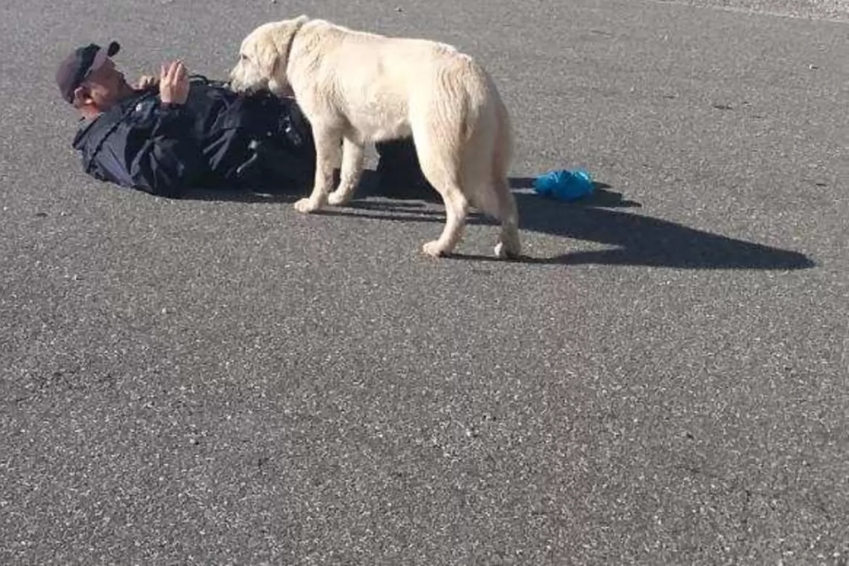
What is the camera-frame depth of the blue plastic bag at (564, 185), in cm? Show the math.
Edge pixels: (533, 182), (595, 188)
Real size across the view ~ 26.4 cm
Size in pixels = sqrt((595 - 533)**2 + (188 - 182)**2) = 62 px
Focal length ~ 1450 px
Distance = focal length * real size / size in pixels = 1450 * 26.4 / 62 = 617.4 cm
